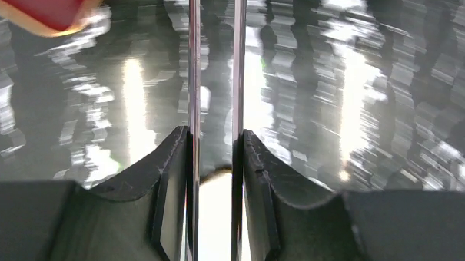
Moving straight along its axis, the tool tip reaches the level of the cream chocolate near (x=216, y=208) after 43 mm.
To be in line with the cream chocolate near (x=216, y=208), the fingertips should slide 3 mm left.
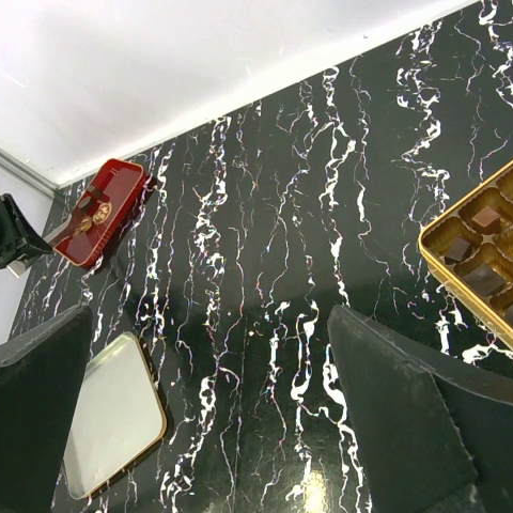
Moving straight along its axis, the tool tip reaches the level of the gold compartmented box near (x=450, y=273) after 158 mm.
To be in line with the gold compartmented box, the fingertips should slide 222 mm right.
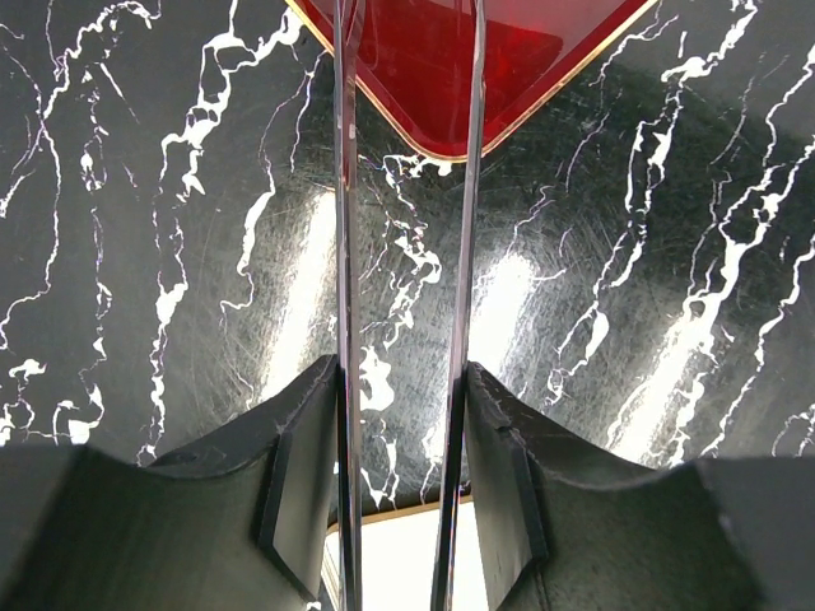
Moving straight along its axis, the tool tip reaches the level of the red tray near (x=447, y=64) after 162 mm.
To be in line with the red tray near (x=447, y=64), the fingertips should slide 19 mm right.
